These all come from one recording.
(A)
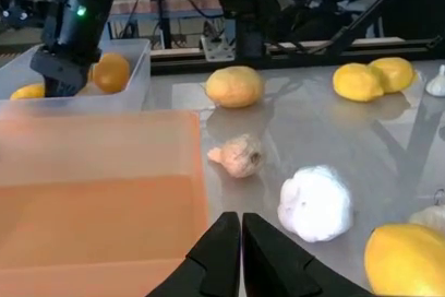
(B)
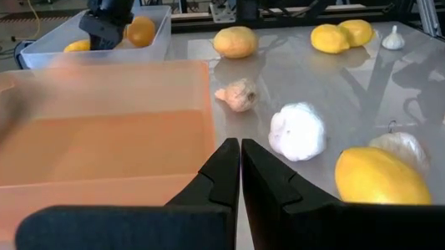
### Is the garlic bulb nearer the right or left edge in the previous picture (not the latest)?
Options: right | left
right

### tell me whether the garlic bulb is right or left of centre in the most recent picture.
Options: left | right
right

